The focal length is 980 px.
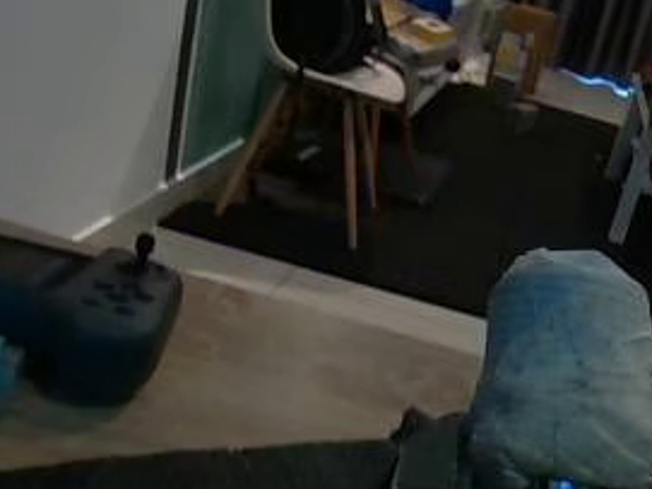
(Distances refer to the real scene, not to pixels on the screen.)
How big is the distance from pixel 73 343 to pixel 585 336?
12.03 inches

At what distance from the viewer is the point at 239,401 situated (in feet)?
1.376

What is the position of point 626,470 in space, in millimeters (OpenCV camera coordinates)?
(28, 21, 89)

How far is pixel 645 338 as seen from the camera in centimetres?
10.4

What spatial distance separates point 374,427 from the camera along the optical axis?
16.36 inches

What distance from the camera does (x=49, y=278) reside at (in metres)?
0.412

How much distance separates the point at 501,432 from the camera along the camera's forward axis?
93 millimetres

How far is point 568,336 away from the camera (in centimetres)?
10.0

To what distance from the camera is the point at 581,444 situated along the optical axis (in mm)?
90

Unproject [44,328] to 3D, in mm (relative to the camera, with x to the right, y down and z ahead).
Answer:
(-101, 32, 383)

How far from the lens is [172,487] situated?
0.990ft

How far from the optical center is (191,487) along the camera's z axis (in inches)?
11.88

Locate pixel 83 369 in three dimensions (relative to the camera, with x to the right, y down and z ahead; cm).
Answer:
(-8.8, 4.7, 38.3)
